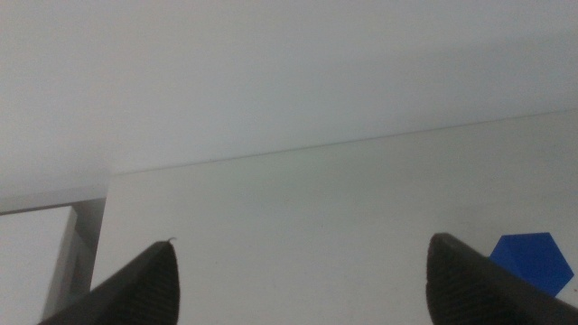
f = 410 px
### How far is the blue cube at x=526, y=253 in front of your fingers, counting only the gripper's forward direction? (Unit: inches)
~9.9 in

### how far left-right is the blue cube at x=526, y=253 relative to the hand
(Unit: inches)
right: 9.2 in

